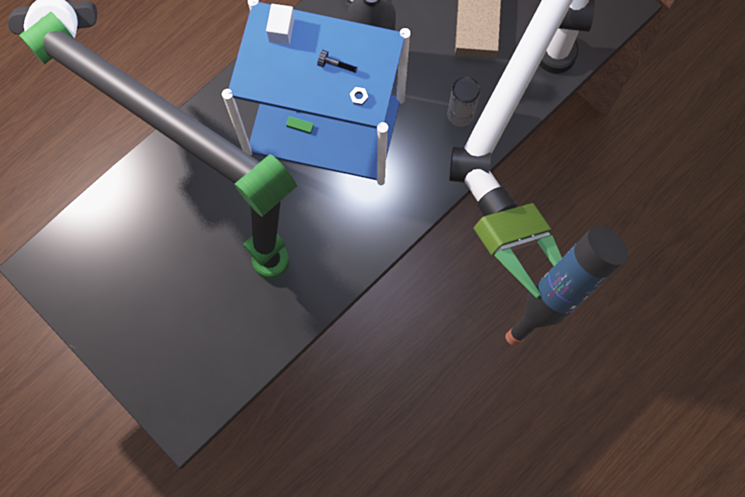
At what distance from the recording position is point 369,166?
2.04 m

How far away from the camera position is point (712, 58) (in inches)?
110.02

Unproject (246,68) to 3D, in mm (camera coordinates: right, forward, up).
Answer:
(-215, 1773, 306)

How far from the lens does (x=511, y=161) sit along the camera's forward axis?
2.73 meters

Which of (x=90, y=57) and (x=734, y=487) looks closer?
(x=90, y=57)

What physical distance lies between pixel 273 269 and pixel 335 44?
44.6 cm

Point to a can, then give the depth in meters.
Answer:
(463, 101), 1.943 meters

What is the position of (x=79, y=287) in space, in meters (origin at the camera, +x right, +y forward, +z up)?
(-0.561, 1.994, -0.075)

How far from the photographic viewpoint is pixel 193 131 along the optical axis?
4.383ft

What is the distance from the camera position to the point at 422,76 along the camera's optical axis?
209.7 cm

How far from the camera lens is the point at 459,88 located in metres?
1.95

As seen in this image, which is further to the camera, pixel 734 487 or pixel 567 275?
pixel 734 487

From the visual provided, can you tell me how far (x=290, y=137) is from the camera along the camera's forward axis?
2051 mm

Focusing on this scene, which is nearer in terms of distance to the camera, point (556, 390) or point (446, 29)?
point (446, 29)

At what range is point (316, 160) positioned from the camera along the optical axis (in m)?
2.04

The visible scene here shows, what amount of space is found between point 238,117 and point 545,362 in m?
1.13

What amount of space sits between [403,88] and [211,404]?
70.1cm

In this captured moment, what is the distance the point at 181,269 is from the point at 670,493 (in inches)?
52.32
